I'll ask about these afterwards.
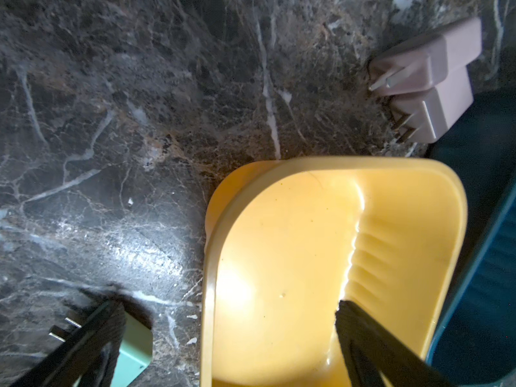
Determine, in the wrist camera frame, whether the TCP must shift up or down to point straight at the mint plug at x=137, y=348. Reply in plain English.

I'd say down.

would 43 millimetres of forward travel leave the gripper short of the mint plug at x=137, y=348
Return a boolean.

false

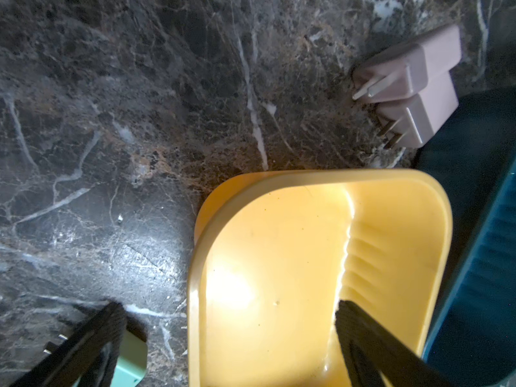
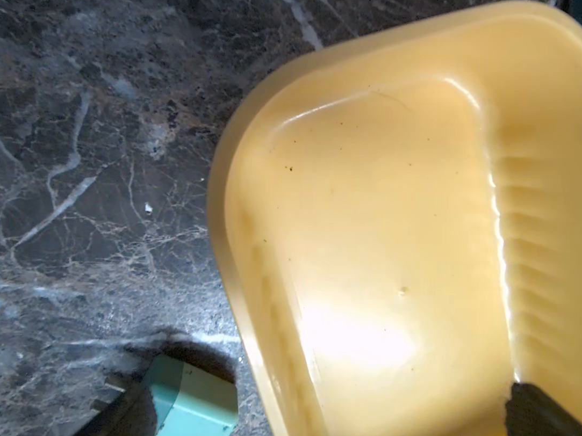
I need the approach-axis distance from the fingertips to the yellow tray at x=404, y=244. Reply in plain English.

Around 106 millimetres to go.

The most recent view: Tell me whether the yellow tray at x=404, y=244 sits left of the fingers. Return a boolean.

false

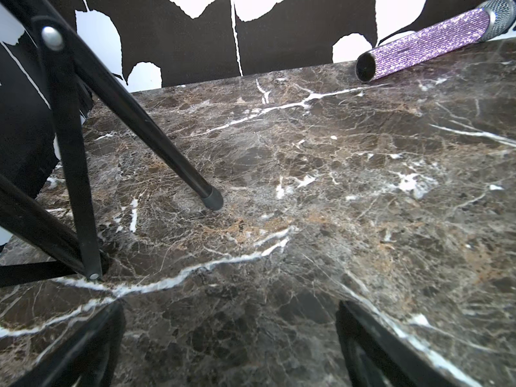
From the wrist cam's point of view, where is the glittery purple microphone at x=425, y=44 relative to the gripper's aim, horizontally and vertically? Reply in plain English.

That's 269 millimetres right and 120 millimetres up.

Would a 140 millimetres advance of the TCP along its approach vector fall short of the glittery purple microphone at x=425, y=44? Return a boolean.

true

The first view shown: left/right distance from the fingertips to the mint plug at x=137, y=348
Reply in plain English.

I'd say 60 millimetres left.

